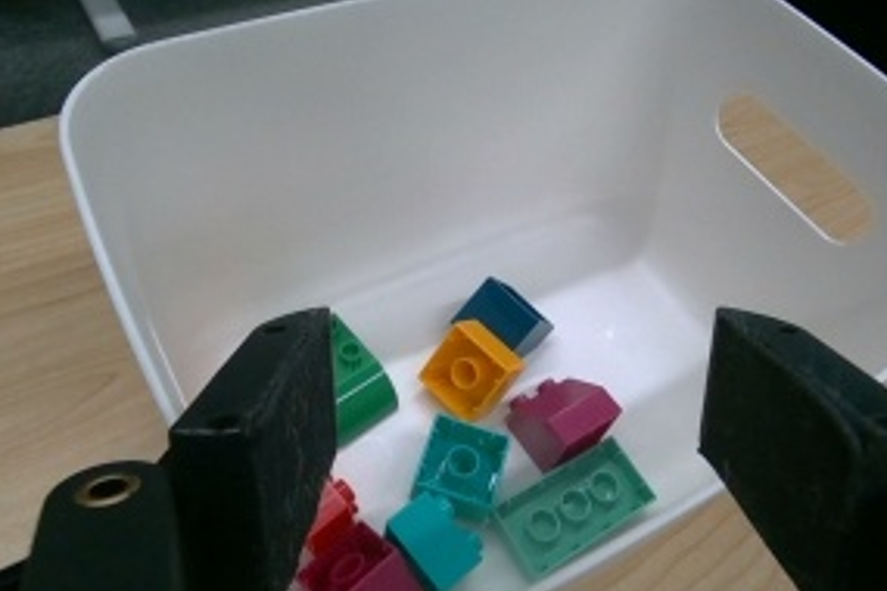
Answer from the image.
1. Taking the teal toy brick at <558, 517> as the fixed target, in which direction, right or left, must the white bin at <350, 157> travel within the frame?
Right
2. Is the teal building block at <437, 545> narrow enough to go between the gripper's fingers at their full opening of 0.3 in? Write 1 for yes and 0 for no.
0
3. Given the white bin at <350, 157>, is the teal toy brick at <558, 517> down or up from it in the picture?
Down
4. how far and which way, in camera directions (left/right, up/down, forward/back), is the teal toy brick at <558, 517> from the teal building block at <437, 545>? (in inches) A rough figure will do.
2 in to the right, 0 in up, 1 in forward
